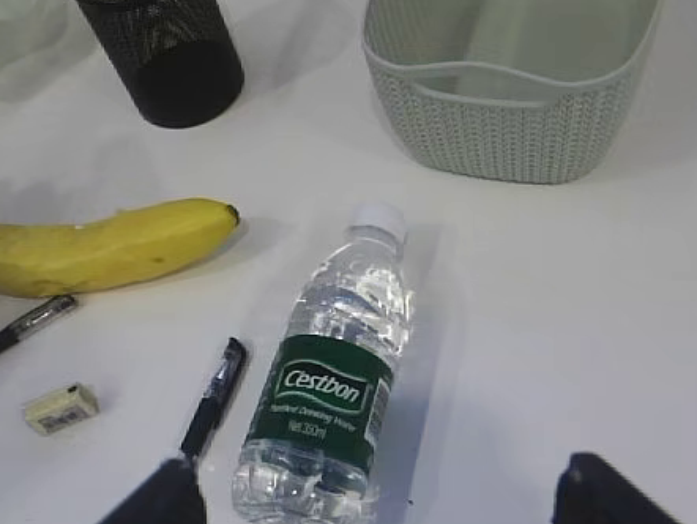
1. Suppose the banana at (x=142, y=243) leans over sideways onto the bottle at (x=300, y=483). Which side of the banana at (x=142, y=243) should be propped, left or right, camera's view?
right
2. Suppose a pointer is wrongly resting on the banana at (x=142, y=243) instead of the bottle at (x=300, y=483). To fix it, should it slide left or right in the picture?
right
